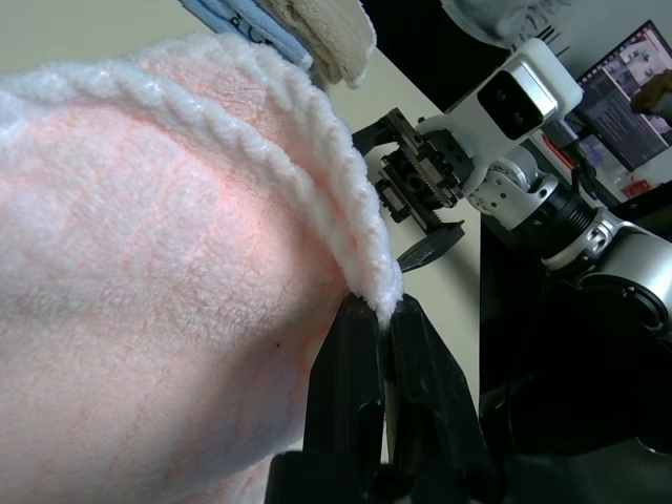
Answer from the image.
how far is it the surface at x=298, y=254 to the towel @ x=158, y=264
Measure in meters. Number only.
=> 0.043
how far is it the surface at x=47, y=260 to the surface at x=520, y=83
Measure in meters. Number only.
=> 0.241
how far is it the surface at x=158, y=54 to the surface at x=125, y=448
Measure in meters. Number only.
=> 0.116
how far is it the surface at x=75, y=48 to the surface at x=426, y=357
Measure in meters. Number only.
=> 0.303
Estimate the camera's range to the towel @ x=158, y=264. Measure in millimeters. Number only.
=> 124
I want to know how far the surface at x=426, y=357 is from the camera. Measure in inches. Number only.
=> 3.5
